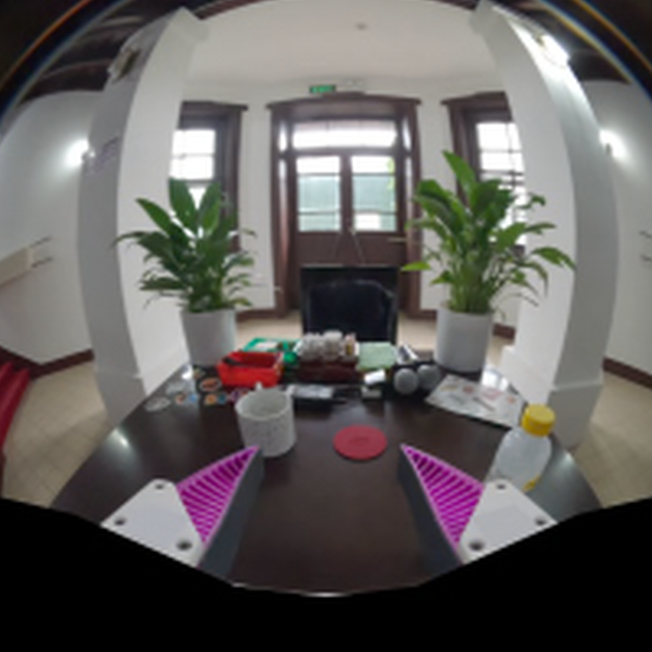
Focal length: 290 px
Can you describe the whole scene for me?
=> A wide, curved view looks across a dark, glossy table with a pale mug, a red disc, a bottle and a cluster of small items toward the back. Two leafy plants in white pots stand on either side, with a black chair between them. Beyond are white walls and pillars, dark-framed windows and a glazed wooden door.
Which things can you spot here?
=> Mug, bottle, red disc, potted plants, table, chair, gripper fingers
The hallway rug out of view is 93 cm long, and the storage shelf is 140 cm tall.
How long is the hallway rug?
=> 93 cm
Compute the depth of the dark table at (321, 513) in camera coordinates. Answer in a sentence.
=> The camera sees the dark table at (321, 513) at a depth of 31.1 cm.
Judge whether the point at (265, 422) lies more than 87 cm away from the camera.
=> no
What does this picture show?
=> A gripper's two fingers reach over a dark table holding various small items, with two potted plants and a wooden door behind it.
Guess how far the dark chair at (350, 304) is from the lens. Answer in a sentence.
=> The camera's distance to the dark chair at (350, 304) comes out to 113.3 cm.
